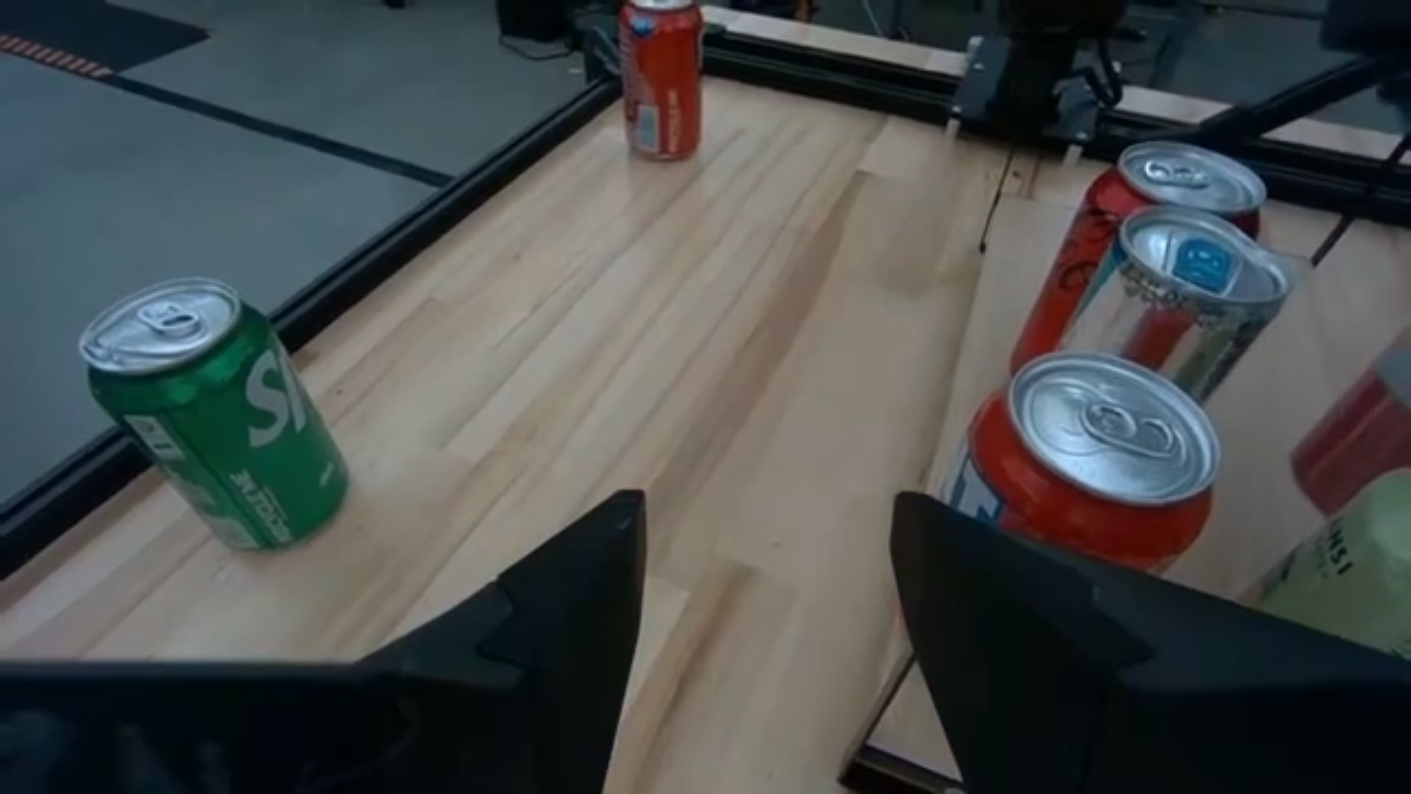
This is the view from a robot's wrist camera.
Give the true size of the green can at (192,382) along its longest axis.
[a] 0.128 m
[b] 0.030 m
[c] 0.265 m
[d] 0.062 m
[a] 0.128 m
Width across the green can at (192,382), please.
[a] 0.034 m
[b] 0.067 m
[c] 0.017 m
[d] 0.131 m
[b] 0.067 m
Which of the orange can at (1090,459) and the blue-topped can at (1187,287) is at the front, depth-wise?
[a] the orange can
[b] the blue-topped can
[a] the orange can
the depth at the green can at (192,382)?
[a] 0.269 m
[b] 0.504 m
[a] 0.269 m
